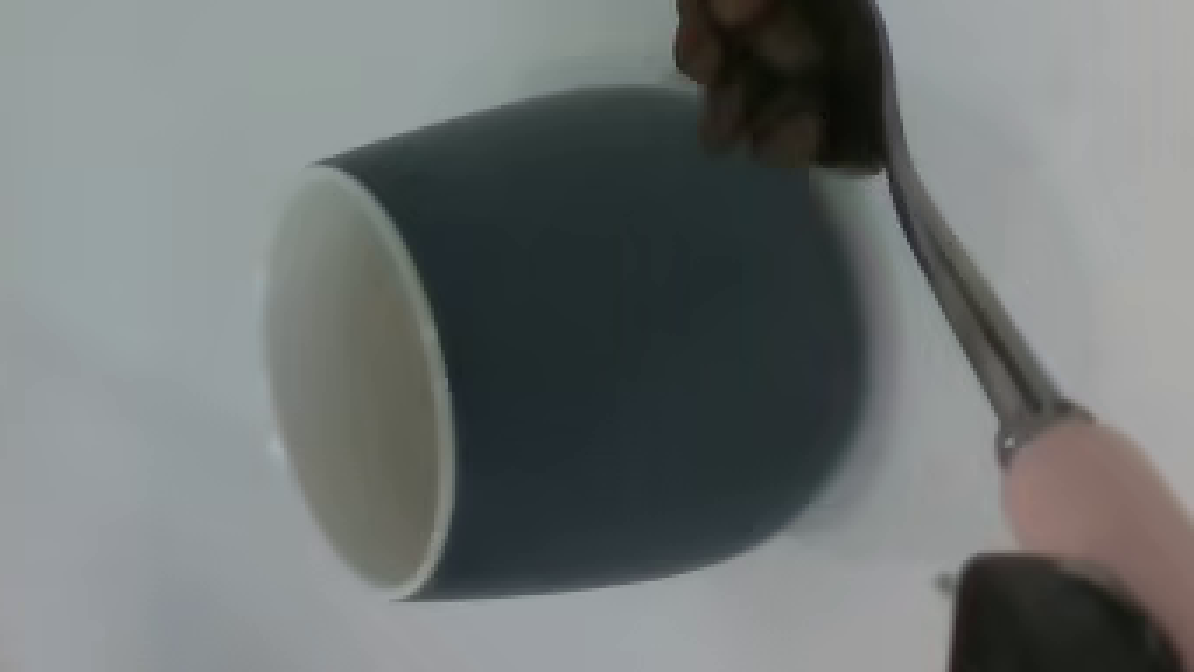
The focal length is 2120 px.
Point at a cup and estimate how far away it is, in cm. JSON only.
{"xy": [565, 348], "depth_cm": 34.8}
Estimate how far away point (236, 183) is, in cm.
63.5
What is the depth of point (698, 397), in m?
0.361
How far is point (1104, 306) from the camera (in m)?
0.329
